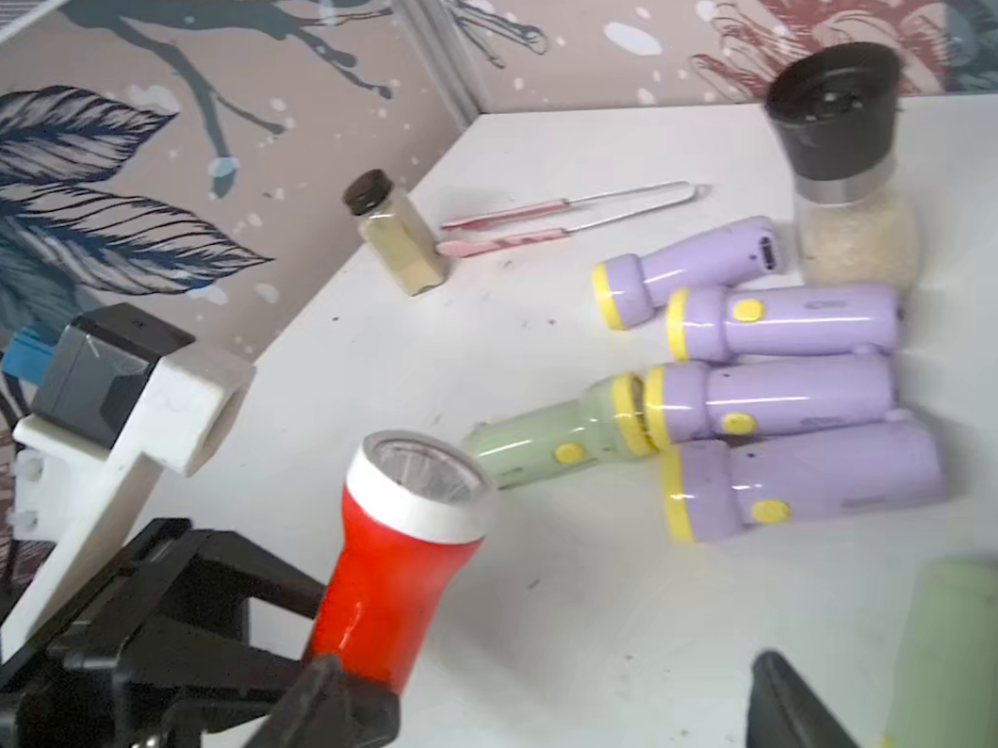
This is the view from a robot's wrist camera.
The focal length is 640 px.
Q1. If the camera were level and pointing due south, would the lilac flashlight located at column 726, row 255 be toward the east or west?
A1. west

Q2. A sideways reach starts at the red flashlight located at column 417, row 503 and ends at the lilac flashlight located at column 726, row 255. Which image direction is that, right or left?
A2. right

